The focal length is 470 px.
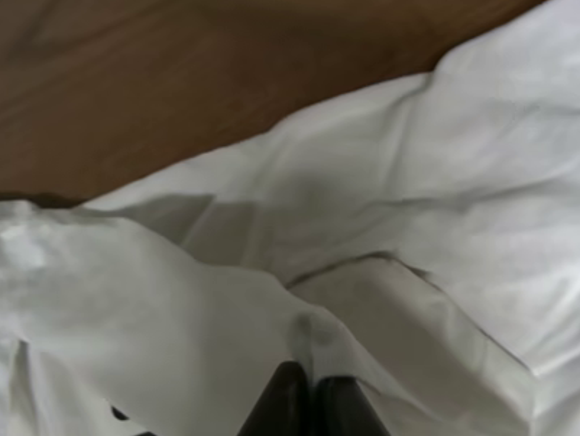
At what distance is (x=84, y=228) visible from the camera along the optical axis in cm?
24.8

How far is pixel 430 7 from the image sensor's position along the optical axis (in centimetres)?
24.4

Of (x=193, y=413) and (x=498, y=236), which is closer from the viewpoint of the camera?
(x=498, y=236)

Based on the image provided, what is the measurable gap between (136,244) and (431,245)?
0.471 ft

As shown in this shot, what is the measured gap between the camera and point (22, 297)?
0.24 metres

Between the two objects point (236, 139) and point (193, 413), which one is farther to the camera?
point (236, 139)

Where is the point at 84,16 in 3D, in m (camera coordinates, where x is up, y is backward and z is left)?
(0.131, -0.312, 0.134)

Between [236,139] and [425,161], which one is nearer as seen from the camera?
[425,161]

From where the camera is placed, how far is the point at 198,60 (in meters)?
0.28

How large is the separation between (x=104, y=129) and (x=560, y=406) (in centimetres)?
27.0

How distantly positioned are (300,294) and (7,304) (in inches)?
5.77

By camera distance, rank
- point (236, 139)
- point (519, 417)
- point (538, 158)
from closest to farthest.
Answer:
point (519, 417)
point (538, 158)
point (236, 139)

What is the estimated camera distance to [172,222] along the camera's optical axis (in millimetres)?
248

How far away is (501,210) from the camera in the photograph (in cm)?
19.6

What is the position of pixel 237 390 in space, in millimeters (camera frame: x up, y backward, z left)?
(-78, -212, 23)

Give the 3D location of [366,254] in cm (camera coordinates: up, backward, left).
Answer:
(-1.6, -20.8, -3.4)

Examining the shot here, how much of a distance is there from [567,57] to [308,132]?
126mm

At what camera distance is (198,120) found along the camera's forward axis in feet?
0.87

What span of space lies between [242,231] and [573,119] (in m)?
0.16

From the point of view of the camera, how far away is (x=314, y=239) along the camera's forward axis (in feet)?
0.73

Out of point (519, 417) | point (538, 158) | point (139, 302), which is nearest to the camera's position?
point (519, 417)

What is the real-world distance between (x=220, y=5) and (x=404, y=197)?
165 millimetres

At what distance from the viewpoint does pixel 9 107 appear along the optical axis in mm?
309
